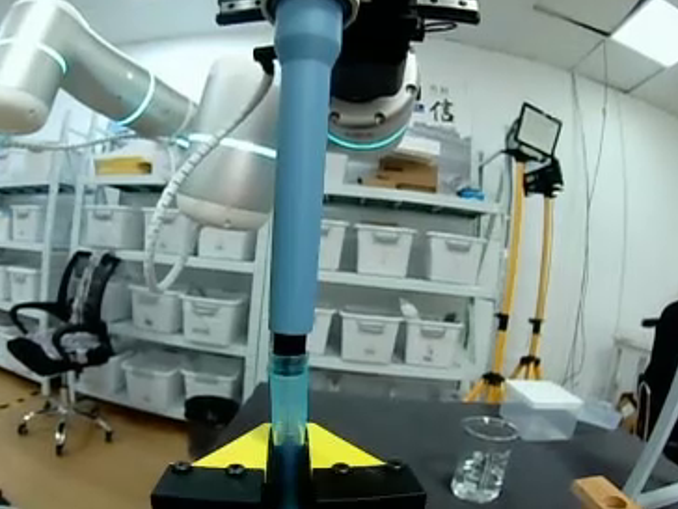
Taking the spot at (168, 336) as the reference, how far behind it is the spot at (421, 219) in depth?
1.6 feet
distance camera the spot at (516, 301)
7.5 feet
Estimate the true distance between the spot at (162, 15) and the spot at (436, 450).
9.7 feet
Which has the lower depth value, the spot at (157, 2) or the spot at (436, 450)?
the spot at (436, 450)
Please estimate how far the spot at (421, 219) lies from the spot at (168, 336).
5.1 feet
